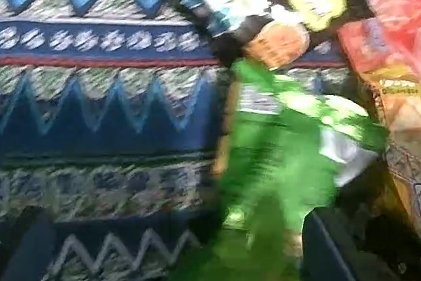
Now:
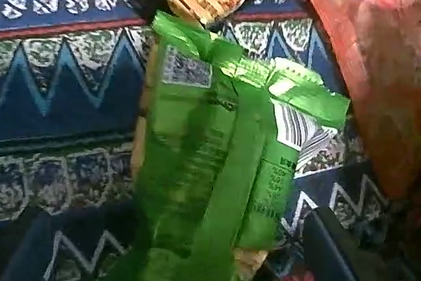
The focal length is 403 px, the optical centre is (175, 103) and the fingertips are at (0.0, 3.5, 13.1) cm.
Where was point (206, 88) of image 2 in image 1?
[274, 115]
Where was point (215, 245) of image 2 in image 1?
[276, 235]
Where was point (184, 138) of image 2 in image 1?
[256, 151]
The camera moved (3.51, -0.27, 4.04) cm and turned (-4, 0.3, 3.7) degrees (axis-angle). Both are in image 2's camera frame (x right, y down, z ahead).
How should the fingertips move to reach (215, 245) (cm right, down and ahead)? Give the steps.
Match in image 1: (276, 235)
Lens distortion: too large to triangulate
Depth ≈ 11.6 cm
Right of the camera ≈ 1.2 cm
Down from the camera ≈ 4.3 cm
Offset = (right, down, depth) - fingertips = (1.2, 4.3, 11.6) - (0.0, 3.5, 13.1) = (1.2, 0.8, -1.5) cm
Between the fingers? yes
